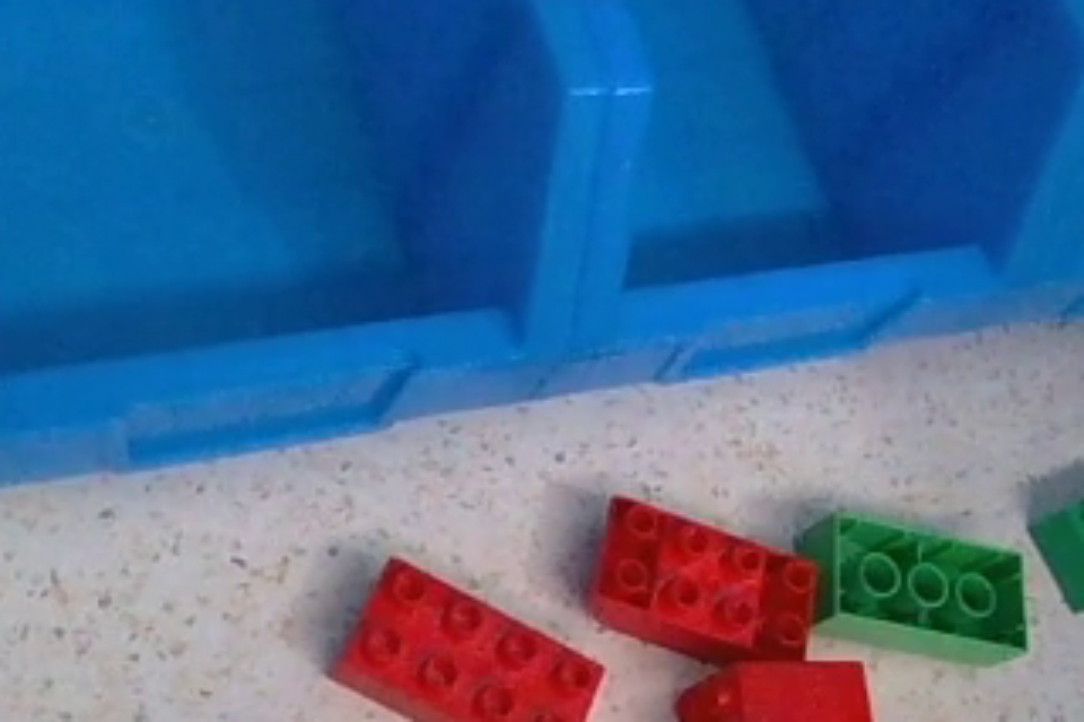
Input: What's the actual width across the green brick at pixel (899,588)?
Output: 36 mm.
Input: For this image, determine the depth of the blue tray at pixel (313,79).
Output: 398 mm.
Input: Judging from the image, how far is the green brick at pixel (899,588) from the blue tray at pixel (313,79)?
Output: 230 mm.
